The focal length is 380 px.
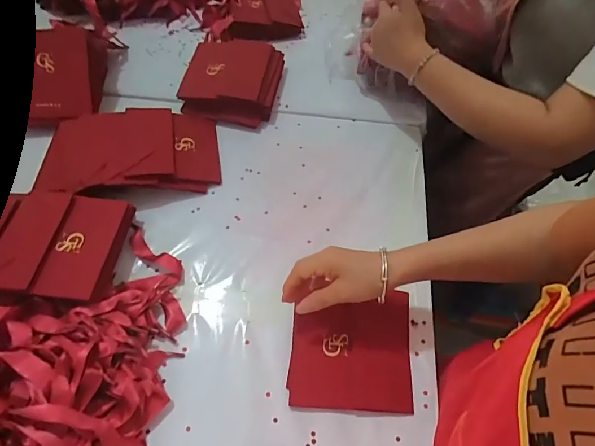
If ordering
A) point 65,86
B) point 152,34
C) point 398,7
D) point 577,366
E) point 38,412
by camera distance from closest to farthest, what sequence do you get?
1. point 577,366
2. point 38,412
3. point 398,7
4. point 65,86
5. point 152,34

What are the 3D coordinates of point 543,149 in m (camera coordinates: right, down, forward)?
(0.326, -0.097, 0.508)

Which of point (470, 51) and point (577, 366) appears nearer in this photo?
point (577, 366)

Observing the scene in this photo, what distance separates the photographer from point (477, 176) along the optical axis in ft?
2.42

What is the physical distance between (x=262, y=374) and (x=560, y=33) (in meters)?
0.59

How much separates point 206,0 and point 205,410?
802mm

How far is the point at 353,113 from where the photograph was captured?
2.220 feet

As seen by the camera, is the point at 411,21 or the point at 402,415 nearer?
the point at 402,415

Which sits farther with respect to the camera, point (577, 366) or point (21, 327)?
point (21, 327)

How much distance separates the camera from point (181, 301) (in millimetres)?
500

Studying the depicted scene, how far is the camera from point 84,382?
398mm

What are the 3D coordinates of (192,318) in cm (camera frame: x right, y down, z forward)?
(-13.4, 12.2, 48.7)

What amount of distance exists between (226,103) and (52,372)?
445mm

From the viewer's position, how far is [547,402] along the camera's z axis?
0.18m

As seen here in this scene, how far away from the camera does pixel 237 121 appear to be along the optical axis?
0.65 meters

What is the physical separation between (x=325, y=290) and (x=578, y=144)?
38.4 centimetres

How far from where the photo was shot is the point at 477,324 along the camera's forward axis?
1.27 metres

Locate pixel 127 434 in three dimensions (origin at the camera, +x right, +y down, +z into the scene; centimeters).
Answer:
(-17.7, 22.2, 40.1)

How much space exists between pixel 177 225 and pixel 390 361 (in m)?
0.34

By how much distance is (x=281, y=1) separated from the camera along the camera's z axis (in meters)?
0.79

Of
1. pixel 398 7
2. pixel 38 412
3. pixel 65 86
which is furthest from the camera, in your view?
pixel 65 86

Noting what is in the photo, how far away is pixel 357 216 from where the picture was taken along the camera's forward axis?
574mm

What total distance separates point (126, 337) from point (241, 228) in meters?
0.20
